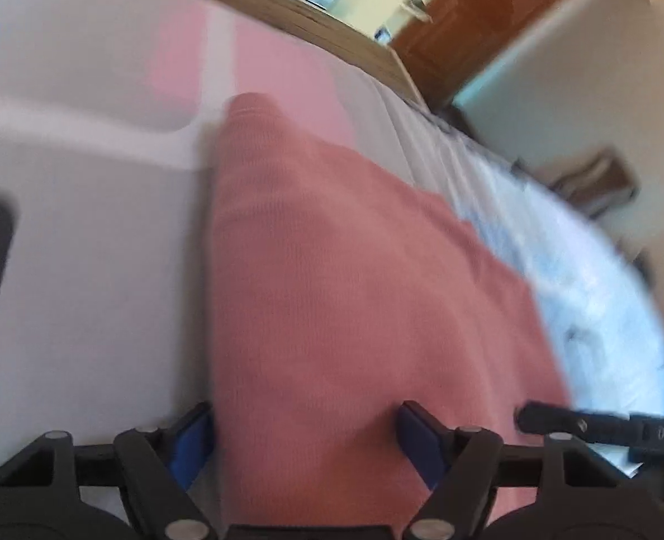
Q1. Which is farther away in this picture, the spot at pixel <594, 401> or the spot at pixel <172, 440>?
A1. the spot at pixel <594, 401>

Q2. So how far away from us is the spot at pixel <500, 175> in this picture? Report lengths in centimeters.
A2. 46.8 centimetres

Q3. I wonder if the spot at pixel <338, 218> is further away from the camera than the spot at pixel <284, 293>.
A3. yes

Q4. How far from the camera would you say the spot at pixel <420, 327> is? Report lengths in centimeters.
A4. 16.7 centimetres

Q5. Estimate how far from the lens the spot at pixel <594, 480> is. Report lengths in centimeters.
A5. 7.0 centimetres

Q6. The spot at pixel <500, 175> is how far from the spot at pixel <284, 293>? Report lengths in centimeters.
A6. 41.2 centimetres

